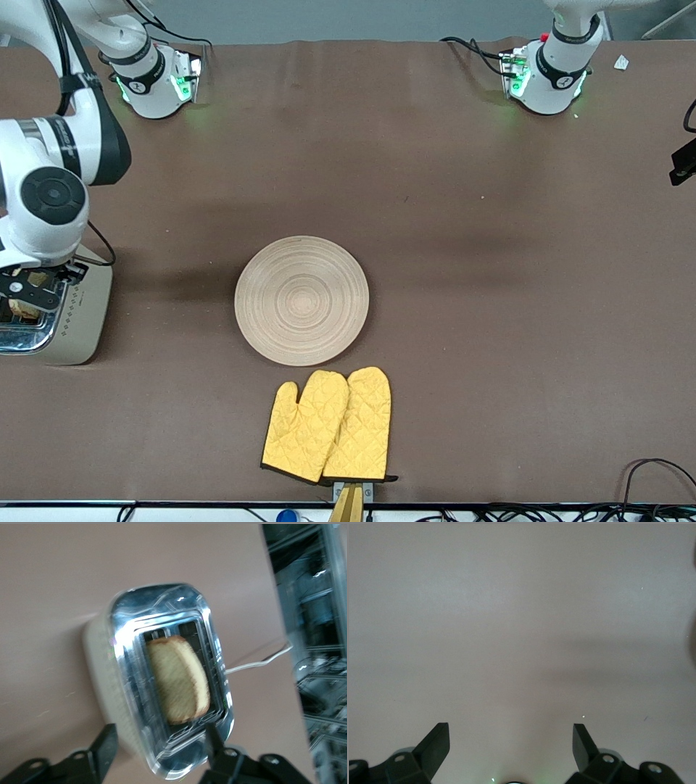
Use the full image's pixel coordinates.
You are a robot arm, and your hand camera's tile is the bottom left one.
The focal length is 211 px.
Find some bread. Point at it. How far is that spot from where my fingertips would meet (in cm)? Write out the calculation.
Where the fingertips would meet: pixel (161, 731), depth: about 16.4 cm
Bread: pixel (178, 680), depth: about 25.1 cm
Forward = object depth - fingertip depth = 25.1 - 16.4 = 8.7 cm
Right of the fingertips: about 1.5 cm
Down from the fingertips: about -2.9 cm
Straight-line distance = sqrt(forward^2 + right^2 + down^2) = sqrt(8.7^2 + 1.5^2 + (-2.9)^2) = 9.3 cm
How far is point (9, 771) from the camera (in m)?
0.31
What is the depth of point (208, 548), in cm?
55.6
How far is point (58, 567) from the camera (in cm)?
36.1
